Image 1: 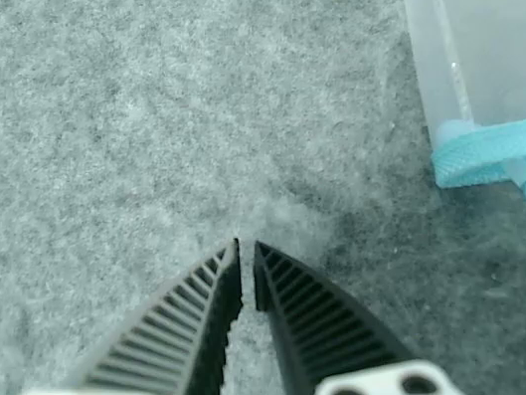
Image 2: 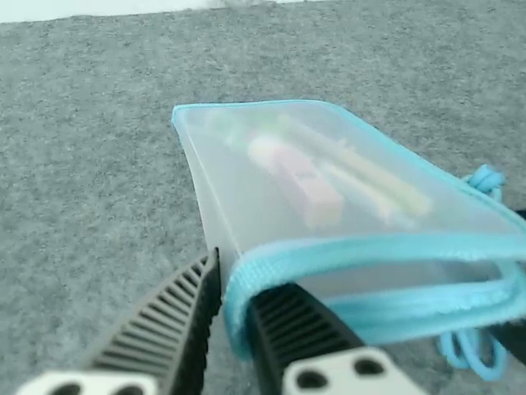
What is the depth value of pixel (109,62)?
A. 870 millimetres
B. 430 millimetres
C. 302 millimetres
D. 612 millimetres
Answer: C.
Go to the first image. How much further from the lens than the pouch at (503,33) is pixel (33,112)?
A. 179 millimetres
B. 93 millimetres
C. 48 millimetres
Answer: C.
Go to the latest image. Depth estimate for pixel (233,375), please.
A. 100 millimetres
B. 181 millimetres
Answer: B.
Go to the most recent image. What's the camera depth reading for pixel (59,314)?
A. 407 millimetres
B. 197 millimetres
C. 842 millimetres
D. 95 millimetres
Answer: B.
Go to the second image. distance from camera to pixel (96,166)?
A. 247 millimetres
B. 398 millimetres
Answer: A.
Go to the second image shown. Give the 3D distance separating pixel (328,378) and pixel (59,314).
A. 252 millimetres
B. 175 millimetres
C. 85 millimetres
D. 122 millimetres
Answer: B.
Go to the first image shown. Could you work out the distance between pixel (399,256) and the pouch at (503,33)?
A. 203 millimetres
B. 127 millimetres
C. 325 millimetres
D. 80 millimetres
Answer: D.
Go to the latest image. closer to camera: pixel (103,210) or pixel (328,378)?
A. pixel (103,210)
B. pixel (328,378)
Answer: B.
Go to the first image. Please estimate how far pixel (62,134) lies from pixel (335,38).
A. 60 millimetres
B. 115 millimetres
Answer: B.
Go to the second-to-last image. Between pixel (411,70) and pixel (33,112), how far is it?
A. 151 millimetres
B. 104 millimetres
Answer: A.
